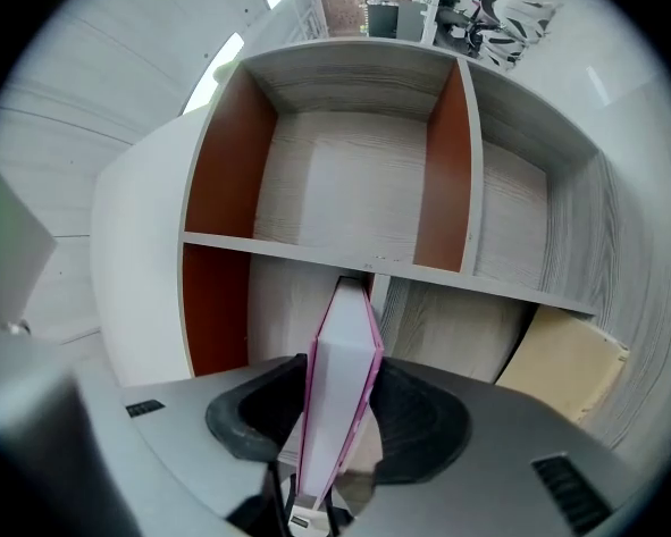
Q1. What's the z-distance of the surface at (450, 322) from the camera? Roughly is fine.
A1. 27 centimetres

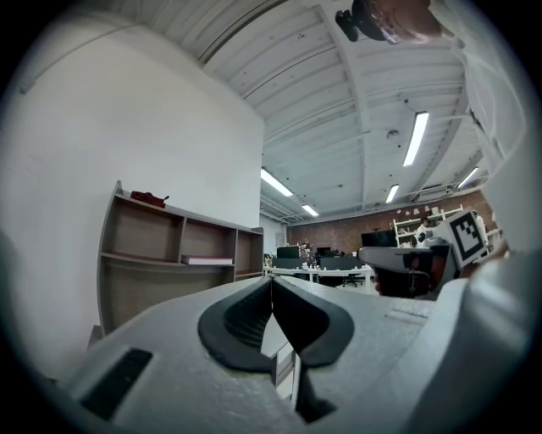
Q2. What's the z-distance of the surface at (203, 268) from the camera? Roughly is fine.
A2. 66 centimetres

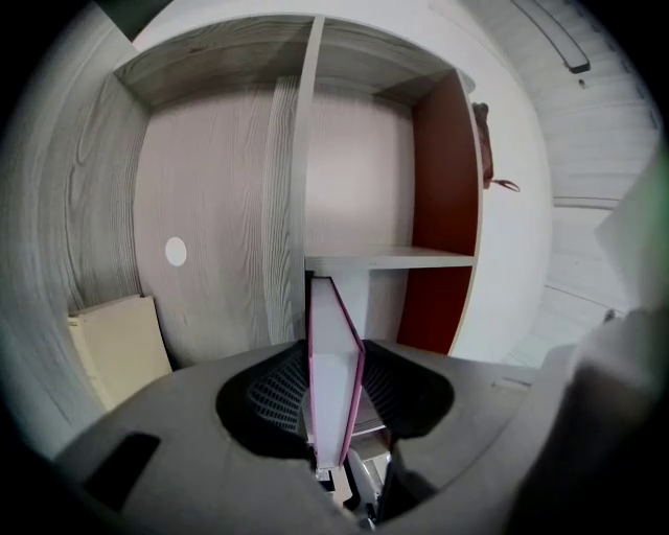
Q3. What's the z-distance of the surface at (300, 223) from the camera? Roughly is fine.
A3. 11 centimetres

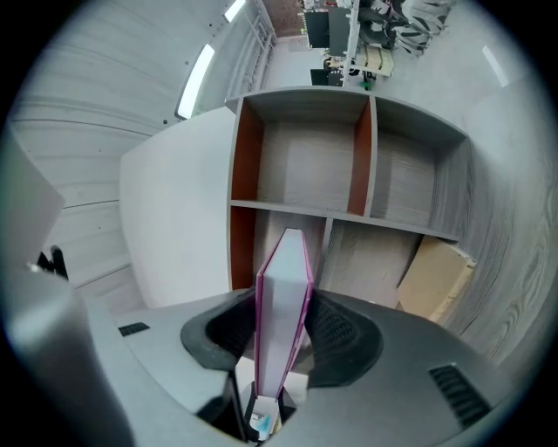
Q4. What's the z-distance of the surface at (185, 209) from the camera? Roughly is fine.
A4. 49 centimetres

